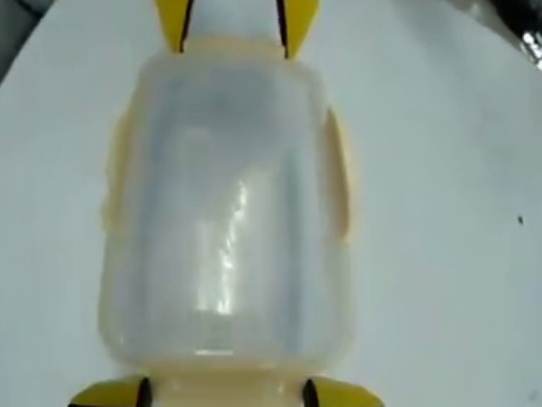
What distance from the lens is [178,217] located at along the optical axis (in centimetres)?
18.8

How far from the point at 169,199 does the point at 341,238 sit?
119 mm

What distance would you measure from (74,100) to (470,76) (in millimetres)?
507

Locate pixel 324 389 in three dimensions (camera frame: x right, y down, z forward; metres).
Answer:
(0.020, 0.061, 0.093)

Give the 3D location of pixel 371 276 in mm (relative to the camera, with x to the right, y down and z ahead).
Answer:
(75, 52, 224)

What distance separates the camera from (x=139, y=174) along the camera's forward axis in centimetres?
19.7

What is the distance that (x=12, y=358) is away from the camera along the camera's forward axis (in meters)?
0.14

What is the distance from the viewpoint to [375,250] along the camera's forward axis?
232 millimetres

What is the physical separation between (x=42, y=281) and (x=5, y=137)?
137 mm

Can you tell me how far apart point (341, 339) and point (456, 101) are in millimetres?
326

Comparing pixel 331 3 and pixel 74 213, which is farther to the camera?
pixel 331 3

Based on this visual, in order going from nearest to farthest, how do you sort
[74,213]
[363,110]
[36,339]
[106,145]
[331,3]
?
1. [36,339]
2. [74,213]
3. [106,145]
4. [363,110]
5. [331,3]

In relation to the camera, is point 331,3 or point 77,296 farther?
point 331,3

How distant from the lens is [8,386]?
13.3 cm

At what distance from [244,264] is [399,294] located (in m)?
0.12

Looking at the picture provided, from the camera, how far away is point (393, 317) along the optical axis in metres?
0.22

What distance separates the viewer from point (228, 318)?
0.569 feet

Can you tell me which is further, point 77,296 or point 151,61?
point 151,61

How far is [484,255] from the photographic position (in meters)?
0.26

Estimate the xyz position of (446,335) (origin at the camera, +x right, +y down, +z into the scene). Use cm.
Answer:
(15.1, 10.3, 22.2)

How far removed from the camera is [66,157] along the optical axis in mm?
205

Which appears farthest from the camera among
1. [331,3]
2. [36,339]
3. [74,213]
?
[331,3]

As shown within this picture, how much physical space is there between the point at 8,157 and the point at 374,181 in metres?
0.30
